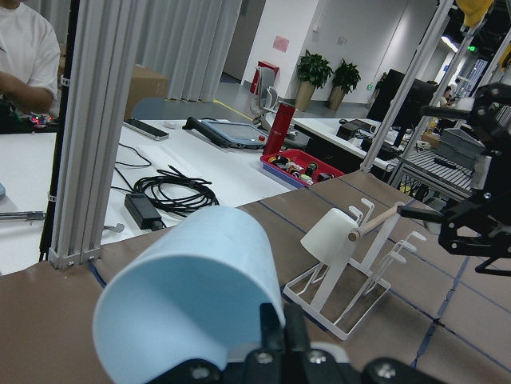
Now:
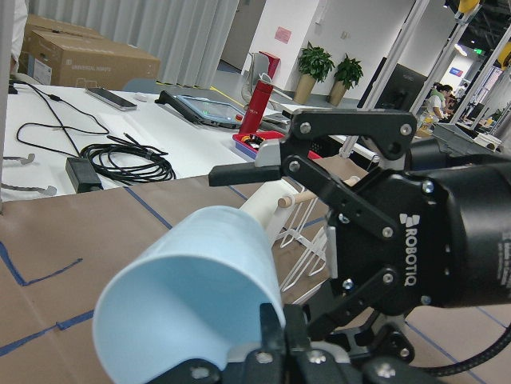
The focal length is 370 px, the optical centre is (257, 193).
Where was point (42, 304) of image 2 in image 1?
hidden
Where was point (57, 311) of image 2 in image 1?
hidden
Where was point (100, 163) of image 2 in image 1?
[153, 196]
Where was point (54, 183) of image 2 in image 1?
[120, 220]
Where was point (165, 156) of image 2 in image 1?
[208, 185]
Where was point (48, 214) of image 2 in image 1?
[137, 254]
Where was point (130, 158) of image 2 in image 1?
[177, 189]
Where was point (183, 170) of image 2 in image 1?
[224, 197]
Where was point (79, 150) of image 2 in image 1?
[131, 185]
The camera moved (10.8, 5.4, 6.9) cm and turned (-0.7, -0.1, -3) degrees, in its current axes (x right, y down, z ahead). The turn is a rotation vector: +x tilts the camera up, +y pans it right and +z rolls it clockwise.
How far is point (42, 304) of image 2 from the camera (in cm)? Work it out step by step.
Match in image 1: hidden, so can't triangulate
Depth by eye ≈ 42.4 cm
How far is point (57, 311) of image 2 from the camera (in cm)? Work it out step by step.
Match in image 1: hidden, so can't triangulate
Depth by eye ≈ 42.4 cm
